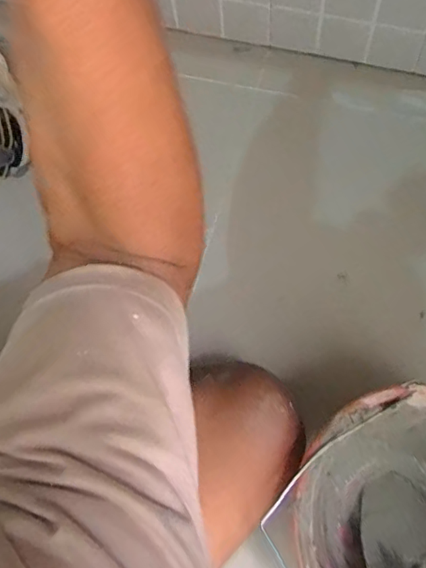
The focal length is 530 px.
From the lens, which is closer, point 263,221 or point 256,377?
point 256,377

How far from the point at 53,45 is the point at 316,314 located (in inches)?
25.63

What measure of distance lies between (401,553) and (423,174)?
1.789 feet

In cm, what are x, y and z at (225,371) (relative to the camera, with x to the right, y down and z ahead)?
(1.5, 9.5, 58.0)

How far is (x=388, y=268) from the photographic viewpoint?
0.793 m

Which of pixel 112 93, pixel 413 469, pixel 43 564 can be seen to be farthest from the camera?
pixel 413 469

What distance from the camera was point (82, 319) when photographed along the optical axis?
255 mm

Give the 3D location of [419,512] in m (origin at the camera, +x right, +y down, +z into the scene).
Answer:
(0.231, 0.254, 0.585)

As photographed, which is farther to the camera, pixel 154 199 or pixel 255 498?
pixel 255 498

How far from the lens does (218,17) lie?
34.16 inches

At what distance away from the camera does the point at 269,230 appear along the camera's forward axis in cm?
91.7

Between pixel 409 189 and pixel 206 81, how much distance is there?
38.6cm

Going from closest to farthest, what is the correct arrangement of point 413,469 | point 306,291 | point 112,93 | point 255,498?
1. point 112,93
2. point 255,498
3. point 413,469
4. point 306,291

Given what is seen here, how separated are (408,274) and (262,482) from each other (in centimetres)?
40.7

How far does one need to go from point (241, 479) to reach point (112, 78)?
40.6 centimetres

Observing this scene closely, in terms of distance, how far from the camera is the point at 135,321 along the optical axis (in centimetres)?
26.1

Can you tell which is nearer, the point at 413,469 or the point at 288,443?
the point at 288,443

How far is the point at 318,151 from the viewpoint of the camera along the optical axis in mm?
898

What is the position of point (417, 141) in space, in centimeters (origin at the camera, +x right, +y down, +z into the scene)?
(33.6, -23.4, 82.8)

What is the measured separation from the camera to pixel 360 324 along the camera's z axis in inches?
30.22

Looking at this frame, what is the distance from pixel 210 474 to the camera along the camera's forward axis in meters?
0.526

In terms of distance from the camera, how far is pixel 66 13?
21.6 cm

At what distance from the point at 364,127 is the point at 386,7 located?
18.6cm
